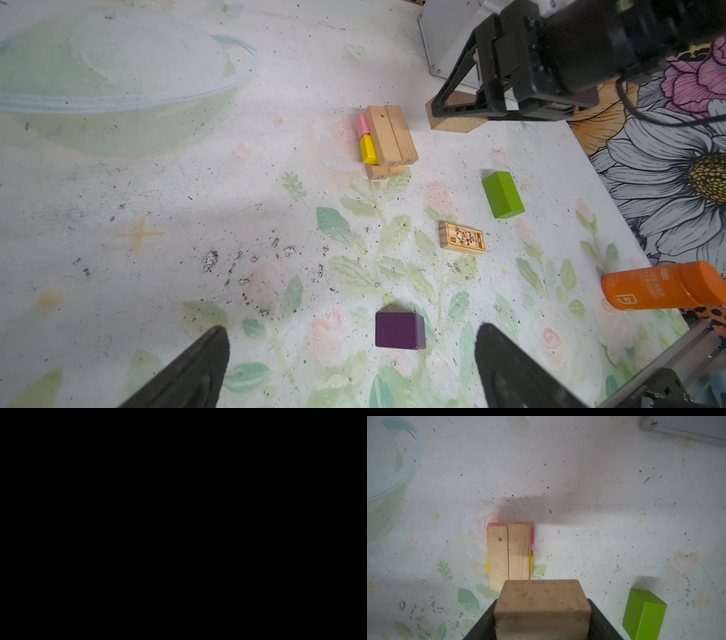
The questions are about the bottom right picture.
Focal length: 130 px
What is the distance between the camera and the tan block at <541, 607>? Use a full sentence. The tan block at <541, 607> has a depth from the camera of 0.079 metres.
Okay, point <423, 631> versus point <503, 427>: which one's closer to the camera? Use a full sentence. Of point <423, 631> and point <503, 427>, the shallower in depth is point <503, 427>.
Which one is farther, camera-wise: point <641, 576> or point <528, 541>? Use a full sentence. Of the two, point <641, 576> and point <528, 541>, the farther is point <641, 576>.
how far point <423, 631> from the tan block at <541, 607>
Use a full sentence. Measured in 3D, the distance from point <423, 631> to the tan block at <541, 607> is 0.285 metres.
Check whether the distance from the camera to point <662, 531> exceeds 0.096 metres. yes
I want to know how far point <419, 444> is from the camera. Use a full sentence. From where the picture was taken, point <419, 444> is about 0.180 metres away.
Point <628, 439> and point <641, 576>: distance? Use a full sentence. Between point <628, 439> and point <641, 576>, the distance is 0.179 metres.
